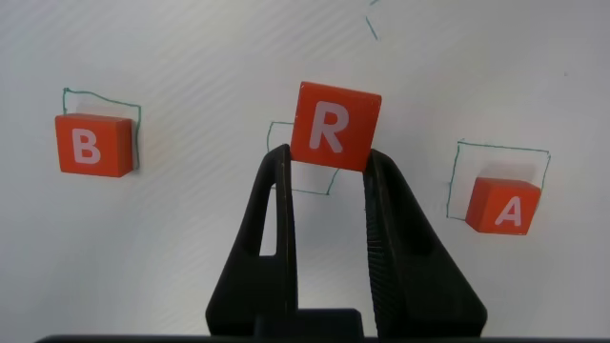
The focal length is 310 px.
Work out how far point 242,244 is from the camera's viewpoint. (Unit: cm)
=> 8.4
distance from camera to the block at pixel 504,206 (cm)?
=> 17.0
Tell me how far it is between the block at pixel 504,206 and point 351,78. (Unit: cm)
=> 11.1
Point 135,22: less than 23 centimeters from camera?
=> yes
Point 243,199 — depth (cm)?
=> 17.9
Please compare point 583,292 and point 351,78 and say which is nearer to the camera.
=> point 351,78
